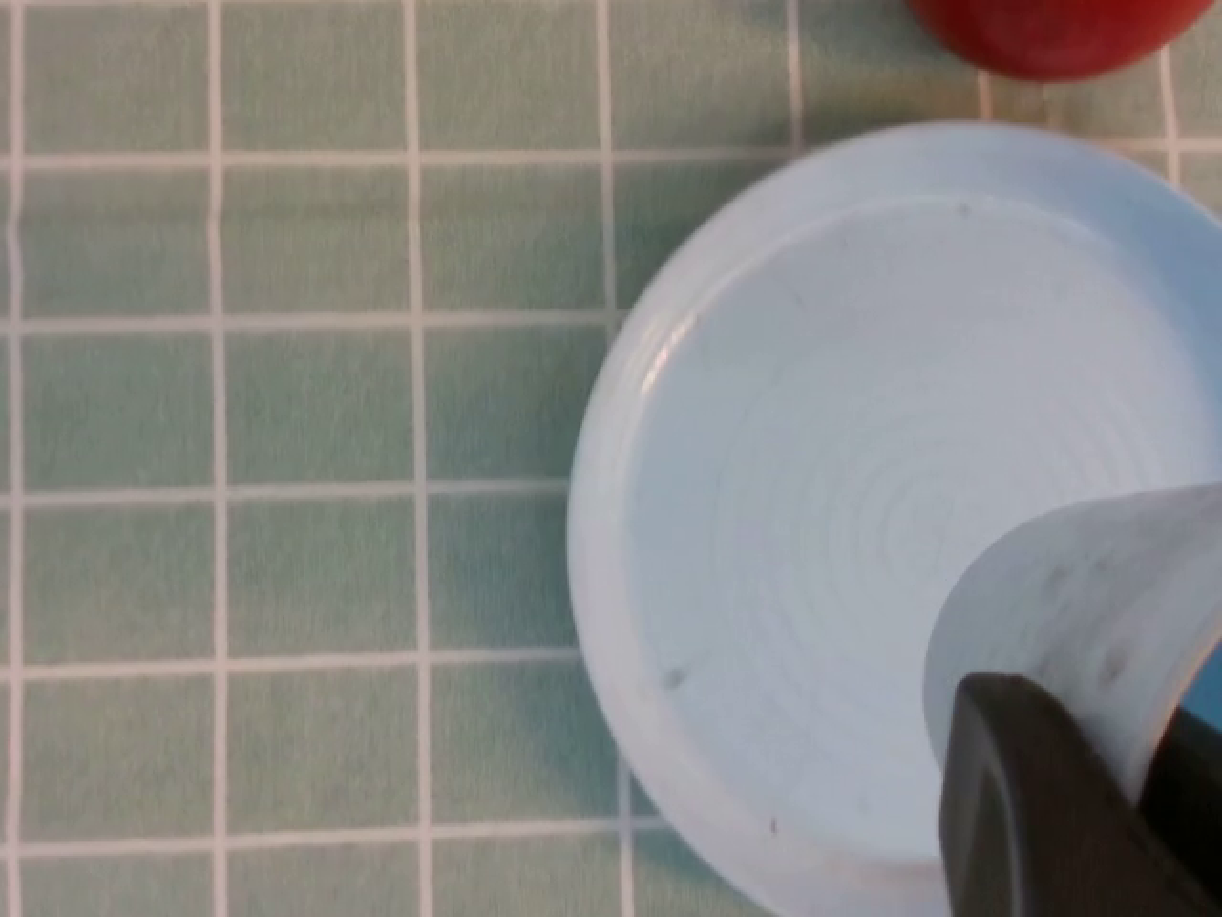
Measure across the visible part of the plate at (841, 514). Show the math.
Physical span ≈ 20.4 cm
Edges: (661, 812), (1085, 145)
Apparent span = √((1085 − 661)² + (812 − 145)²) = 790 px
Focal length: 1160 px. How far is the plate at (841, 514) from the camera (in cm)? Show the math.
Depth = focal length × physical span ÷ apparent span = 1160 × 20.4 ÷ 790 = 30.0 cm
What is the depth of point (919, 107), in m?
0.318
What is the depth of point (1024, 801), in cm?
8.9
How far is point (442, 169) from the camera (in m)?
0.315
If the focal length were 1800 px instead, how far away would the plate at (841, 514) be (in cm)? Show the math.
Depth = focal length × physical span ÷ apparent span = 1800 × 20.4 ÷ 790 = 46.5 cm
